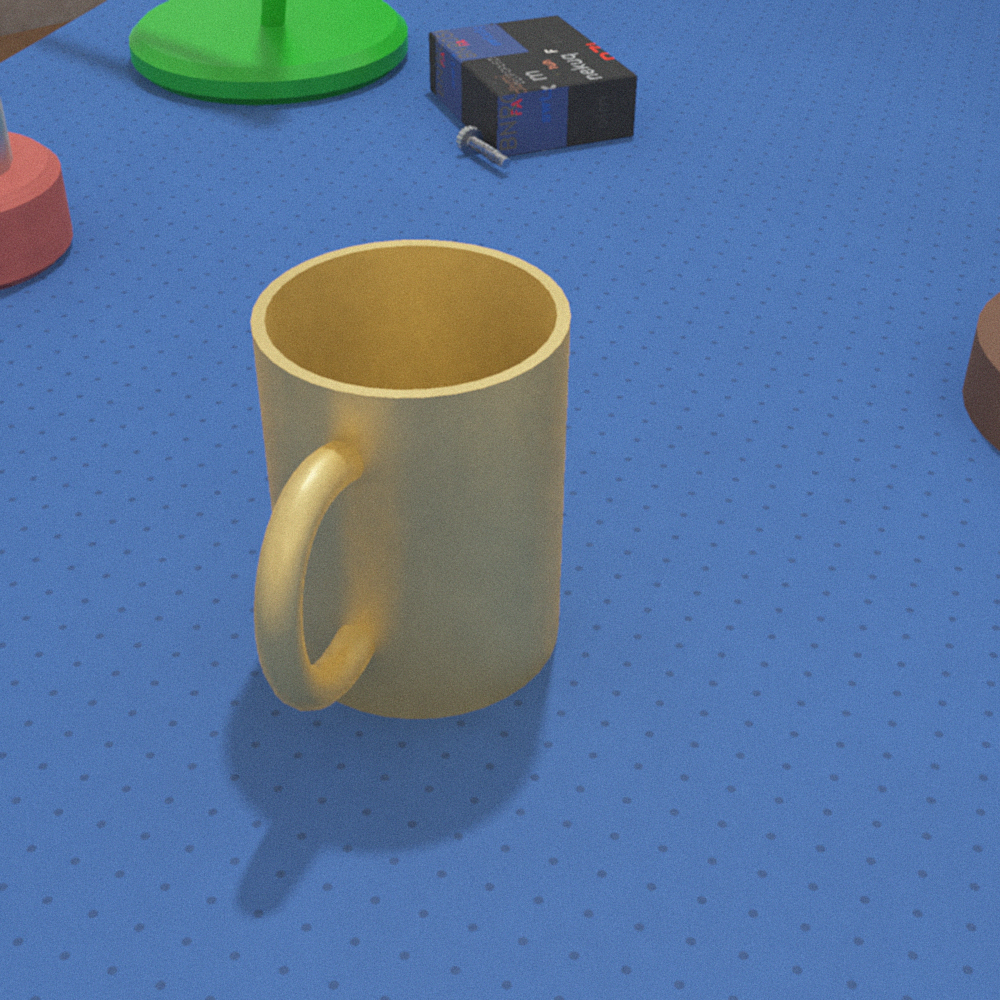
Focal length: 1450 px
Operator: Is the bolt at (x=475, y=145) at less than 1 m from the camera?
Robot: Yes.
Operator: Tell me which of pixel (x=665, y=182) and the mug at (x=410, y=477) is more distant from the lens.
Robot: Pixel (x=665, y=182).
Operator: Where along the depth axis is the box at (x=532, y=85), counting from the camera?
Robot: 0.618 m.
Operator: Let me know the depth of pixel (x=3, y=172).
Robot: 0.528 m.
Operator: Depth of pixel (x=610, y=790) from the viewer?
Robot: 0.338 m.
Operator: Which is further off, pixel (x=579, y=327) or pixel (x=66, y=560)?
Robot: Pixel (x=579, y=327).
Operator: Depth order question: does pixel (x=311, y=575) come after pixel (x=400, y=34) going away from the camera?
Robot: No.
